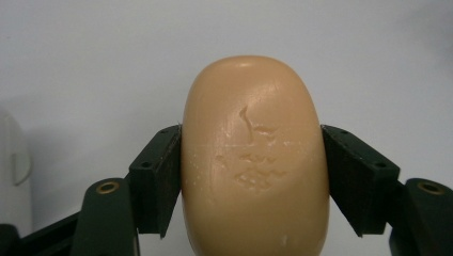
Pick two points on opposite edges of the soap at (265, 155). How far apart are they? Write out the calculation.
Actual span ≈ 5.3 cm
Endpoints: (182, 155), (324, 155)
Span in pixels = 324 − 182 = 142 px
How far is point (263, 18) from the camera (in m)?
0.282
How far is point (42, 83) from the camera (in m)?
0.212
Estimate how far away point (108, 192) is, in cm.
6.4
